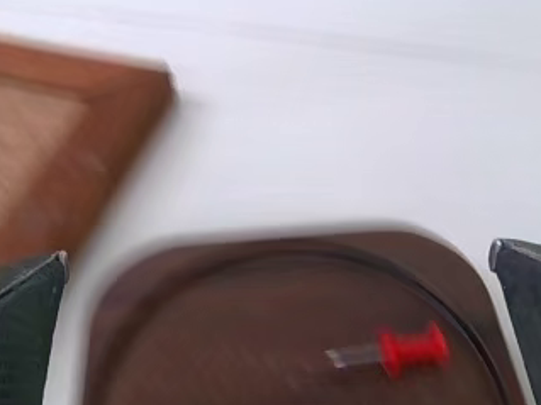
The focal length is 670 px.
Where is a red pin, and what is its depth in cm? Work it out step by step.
Location: (397, 351)
Endpoints: (336, 368), (443, 336)
Span in pixels = √((443 - 336)² + (368 - 336)²) = 112 px
Actual span ≈ 2.4 cm
Distance from the camera = focal length · actual span / span in pixels = 670 · 2.4 / 112 = 14.4 cm
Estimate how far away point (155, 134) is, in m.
0.201
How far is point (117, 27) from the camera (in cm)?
25.4
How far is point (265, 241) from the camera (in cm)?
16.7
